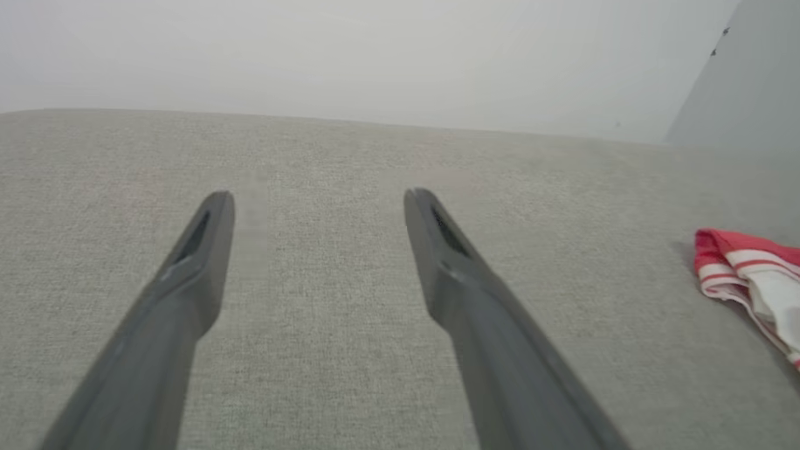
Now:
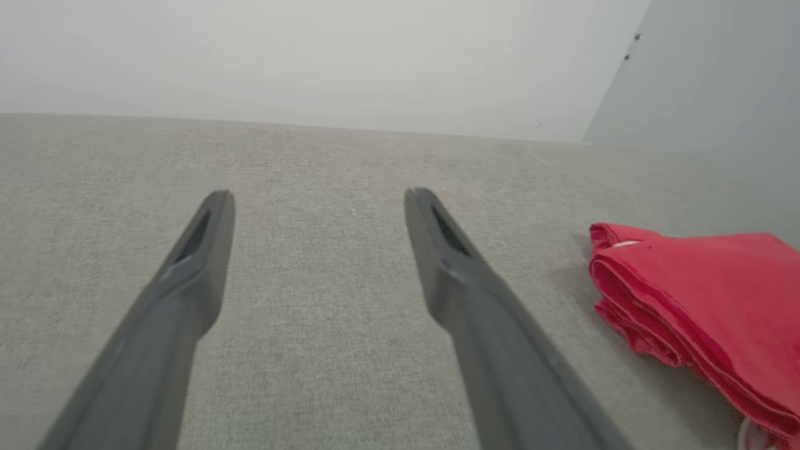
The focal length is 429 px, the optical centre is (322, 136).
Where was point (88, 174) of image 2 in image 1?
[178, 168]
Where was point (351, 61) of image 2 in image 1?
[419, 58]
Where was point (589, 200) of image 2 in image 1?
[685, 205]
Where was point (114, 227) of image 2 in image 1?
hidden
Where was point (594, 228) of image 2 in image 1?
[700, 234]
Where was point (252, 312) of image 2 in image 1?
[348, 307]
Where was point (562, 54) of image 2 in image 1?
[643, 50]
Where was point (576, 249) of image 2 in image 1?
[675, 257]
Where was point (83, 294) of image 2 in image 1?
hidden
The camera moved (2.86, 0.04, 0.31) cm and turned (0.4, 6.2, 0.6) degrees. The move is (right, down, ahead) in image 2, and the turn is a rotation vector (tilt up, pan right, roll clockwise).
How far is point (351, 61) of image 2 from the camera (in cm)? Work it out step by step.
In image 1: (419, 58)
Lens distortion: small
Without the rotation = (419, 58) rotated by (-0.4, -6.2, -0.6) degrees = (370, 62)
Parallax in x = 370 - 351 = 19 px
Pixels from centre = 370 - 322 = 48 px
Depth = (focal length * move right - pixels from centre * move ahead) / parallax = (429 * 2.86 - 48 * 0.31) / 19 = (1226.94 - 14.88) / 19 = 1212.06 / 19 = 63.8 cm
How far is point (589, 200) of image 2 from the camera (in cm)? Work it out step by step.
In image 1: (685, 205)
Lens distortion: too large to triangulate
Depth ~ 40.0 cm
